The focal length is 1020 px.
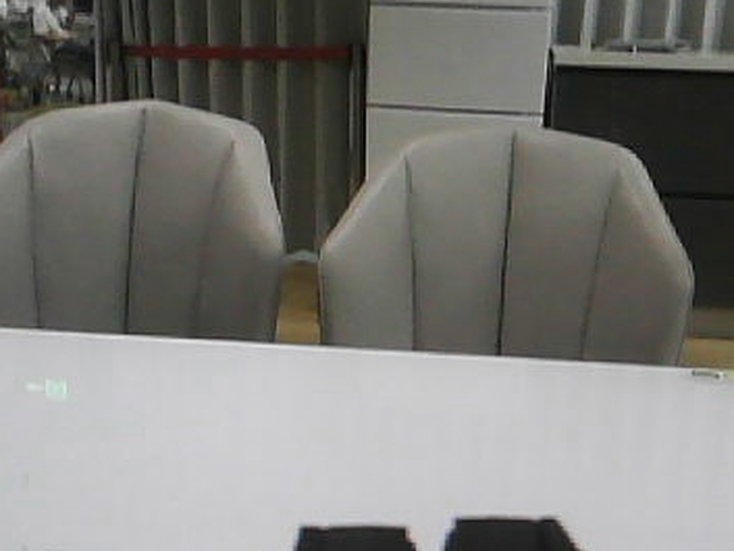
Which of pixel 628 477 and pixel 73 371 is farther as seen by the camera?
pixel 73 371

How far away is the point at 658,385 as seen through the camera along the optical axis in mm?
886

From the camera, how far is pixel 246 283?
4.464 feet

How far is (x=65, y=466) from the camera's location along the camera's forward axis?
0.71 m

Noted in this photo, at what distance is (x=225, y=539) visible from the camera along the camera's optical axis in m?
0.62

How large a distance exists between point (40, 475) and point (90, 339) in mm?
284

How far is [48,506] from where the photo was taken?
2.150ft

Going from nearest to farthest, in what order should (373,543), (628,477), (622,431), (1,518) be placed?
(373,543) → (1,518) → (628,477) → (622,431)

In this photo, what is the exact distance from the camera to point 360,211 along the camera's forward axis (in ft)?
4.40

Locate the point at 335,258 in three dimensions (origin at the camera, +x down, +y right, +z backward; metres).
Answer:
(-0.021, -0.040, -1.305)

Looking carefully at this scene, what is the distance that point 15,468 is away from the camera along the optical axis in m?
0.71

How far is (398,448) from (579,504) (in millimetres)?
143

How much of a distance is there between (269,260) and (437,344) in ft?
0.83

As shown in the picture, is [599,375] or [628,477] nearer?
[628,477]

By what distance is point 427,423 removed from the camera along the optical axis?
0.80 m

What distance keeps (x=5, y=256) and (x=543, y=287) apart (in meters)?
0.74

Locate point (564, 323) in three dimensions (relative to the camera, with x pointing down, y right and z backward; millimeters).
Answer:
(64, 263, -1351)

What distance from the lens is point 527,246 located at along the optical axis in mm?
1376

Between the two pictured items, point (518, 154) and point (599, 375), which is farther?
point (518, 154)

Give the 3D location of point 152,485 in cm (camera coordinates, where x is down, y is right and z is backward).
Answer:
(14.1, -14.3, -68.7)

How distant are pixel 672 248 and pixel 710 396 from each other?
42.4cm

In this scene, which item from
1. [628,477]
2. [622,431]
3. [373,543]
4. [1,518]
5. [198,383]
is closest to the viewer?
[373,543]

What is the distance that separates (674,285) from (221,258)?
23.44 inches
